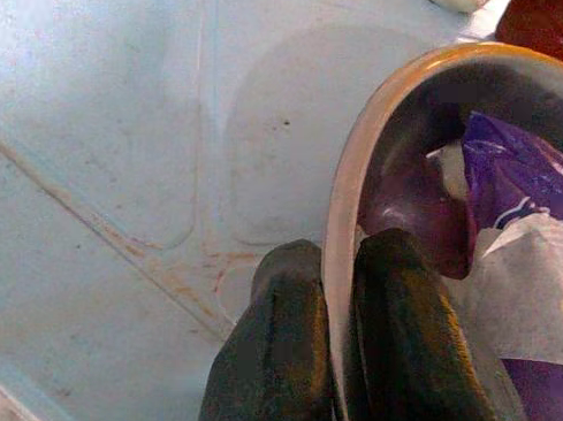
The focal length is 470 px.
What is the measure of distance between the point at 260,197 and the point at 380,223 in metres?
0.03

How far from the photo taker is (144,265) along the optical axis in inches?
4.19

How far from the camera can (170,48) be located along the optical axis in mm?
139

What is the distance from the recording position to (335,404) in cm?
6.8

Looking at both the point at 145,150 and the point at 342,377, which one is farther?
the point at 145,150

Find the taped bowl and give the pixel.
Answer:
[403, 190]

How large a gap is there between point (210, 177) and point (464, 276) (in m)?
0.07

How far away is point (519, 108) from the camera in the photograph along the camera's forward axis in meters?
0.14

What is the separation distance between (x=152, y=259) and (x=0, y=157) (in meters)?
0.04

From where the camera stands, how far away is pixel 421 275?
6.9cm

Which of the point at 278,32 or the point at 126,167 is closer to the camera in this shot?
the point at 126,167

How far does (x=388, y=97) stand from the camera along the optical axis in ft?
0.32

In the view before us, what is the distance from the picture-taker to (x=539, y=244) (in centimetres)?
10.2

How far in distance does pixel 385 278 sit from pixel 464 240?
59 mm

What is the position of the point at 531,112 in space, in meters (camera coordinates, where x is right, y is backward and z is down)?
(0.075, -0.135, -0.030)

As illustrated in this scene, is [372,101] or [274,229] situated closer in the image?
[372,101]

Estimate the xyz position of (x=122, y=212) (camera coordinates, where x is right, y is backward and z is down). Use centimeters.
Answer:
(-3.7, -11.0, 0.0)

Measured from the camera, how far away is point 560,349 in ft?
0.28
